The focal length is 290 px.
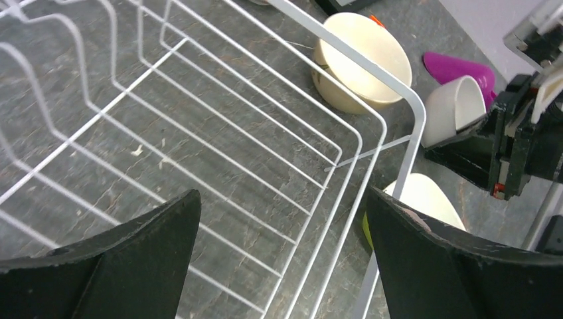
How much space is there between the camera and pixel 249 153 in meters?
0.285

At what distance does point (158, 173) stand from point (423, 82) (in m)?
0.390

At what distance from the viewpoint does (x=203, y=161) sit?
0.265m

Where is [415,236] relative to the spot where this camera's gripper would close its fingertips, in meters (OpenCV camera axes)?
(0.044, 0.006, -0.056)

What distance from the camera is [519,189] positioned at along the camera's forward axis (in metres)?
0.248

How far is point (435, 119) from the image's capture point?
1.050 feet

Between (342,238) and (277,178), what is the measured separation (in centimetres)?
9.9

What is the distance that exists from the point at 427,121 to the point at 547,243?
10.15 inches

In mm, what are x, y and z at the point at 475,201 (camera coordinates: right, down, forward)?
(252, 54, 379)

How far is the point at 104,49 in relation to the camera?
0.270 meters

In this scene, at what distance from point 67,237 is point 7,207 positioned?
45mm

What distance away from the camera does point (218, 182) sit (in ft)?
0.864

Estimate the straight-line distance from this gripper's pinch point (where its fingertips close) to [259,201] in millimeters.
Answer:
125

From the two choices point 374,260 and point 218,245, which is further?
point 218,245

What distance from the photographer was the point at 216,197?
0.845ft

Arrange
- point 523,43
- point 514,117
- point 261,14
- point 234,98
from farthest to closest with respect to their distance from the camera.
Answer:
point 261,14, point 234,98, point 514,117, point 523,43

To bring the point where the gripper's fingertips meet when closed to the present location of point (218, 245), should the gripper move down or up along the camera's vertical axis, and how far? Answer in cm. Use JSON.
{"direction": "down", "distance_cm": 5.4}

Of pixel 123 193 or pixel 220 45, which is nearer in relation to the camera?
pixel 123 193

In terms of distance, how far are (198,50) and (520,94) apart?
0.299 m

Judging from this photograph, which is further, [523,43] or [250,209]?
[250,209]

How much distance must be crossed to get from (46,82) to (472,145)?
0.390 m

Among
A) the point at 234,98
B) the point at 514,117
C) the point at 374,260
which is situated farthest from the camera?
the point at 234,98

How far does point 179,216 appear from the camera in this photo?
4.72 inches

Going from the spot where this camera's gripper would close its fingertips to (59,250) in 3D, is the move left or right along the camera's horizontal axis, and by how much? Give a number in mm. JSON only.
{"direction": "left", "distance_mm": 59}

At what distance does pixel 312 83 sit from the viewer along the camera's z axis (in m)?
0.349

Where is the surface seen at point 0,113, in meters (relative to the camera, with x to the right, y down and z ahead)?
(-0.221, -0.037, 0.221)

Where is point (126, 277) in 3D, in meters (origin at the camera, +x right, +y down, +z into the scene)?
(-0.045, 0.033, 0.080)
